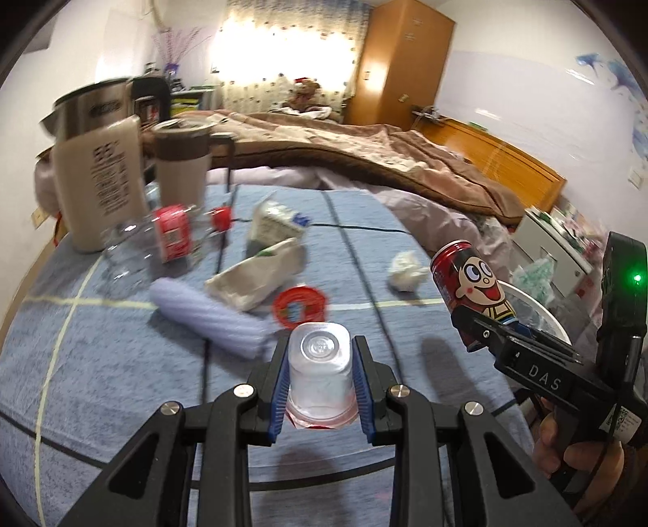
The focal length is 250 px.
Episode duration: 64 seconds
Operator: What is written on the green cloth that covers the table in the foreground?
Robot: The cloth is blue, with no visible writing.
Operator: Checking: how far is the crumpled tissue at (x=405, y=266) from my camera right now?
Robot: 26.5 centimeters
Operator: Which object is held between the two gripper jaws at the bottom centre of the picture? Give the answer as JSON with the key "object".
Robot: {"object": "clear plastic container"}
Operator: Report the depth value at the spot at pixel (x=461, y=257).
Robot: 17.7 centimeters
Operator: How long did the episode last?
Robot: 64 seconds
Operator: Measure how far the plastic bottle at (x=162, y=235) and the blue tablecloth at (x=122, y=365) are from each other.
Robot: 12.9 centimeters
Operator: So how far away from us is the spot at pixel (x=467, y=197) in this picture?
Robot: 80.8 centimeters
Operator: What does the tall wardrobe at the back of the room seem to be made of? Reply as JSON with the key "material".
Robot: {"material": "wood"}
